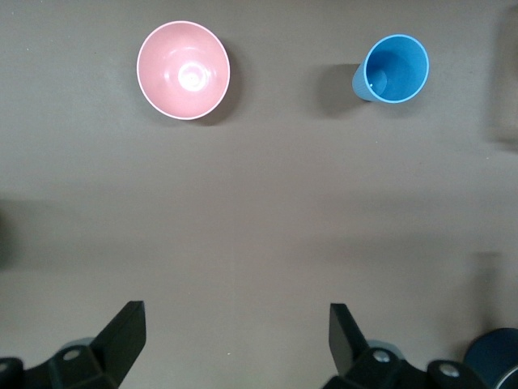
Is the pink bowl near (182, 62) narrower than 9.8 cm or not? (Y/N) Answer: N
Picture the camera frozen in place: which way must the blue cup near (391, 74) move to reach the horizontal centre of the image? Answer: left
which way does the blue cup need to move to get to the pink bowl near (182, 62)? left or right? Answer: left
